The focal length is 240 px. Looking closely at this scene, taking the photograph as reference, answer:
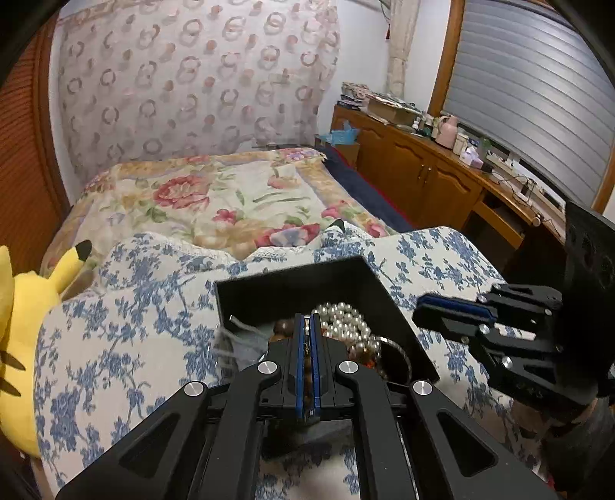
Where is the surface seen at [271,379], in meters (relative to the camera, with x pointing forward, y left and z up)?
(0.075, 0.012, -0.041)

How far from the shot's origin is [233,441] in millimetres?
46

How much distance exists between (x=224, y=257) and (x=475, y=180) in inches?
50.40

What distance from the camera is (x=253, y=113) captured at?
1627mm

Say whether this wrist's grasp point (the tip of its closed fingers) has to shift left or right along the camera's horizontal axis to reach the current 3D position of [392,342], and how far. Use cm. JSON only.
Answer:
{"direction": "right", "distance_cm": 6.9}

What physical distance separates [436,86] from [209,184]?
183.9 cm

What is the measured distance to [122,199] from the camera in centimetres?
74.8

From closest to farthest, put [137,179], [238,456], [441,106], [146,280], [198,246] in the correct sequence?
[238,456] → [146,280] → [198,246] → [137,179] → [441,106]

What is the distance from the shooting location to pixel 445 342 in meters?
0.220

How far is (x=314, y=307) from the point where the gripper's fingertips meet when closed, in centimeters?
9.2

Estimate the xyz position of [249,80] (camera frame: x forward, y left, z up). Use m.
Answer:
(1.404, 0.453, 1.414)

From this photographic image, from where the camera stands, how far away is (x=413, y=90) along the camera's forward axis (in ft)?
4.867

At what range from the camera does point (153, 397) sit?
14.0cm

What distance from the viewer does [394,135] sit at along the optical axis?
141.0cm

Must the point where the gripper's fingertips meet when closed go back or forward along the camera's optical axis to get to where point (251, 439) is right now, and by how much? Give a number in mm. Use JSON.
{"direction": "back", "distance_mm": 80}

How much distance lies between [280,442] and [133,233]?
78.8 centimetres

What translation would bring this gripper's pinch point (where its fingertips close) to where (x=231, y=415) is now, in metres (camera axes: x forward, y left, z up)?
(-0.075, 0.022, -0.010)

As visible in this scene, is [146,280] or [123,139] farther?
[123,139]

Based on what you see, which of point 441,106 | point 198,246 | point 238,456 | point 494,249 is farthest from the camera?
point 441,106

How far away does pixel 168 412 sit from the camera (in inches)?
2.04

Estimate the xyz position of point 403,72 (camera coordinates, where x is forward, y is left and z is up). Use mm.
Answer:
(1416, -819, 1619)

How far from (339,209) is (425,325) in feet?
2.565

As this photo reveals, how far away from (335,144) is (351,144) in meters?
0.146

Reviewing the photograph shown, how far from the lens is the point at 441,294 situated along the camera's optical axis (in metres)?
0.270

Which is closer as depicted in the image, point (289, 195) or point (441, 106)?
point (289, 195)

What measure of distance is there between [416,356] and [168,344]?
20.8cm
